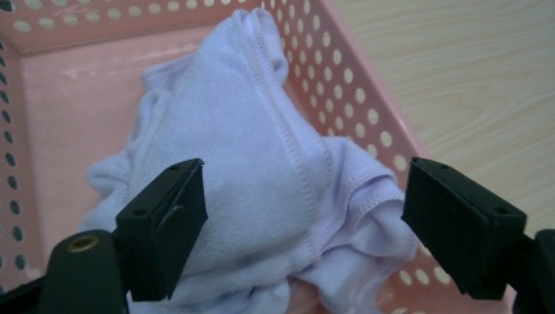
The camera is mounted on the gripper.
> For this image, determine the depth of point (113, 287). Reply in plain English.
50 millimetres, roughly.
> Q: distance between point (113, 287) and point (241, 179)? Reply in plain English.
That's roughly 81 millimetres.
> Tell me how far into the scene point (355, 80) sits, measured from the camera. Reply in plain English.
Close to 168 millimetres.
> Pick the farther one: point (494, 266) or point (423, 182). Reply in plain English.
The farther one is point (423, 182).
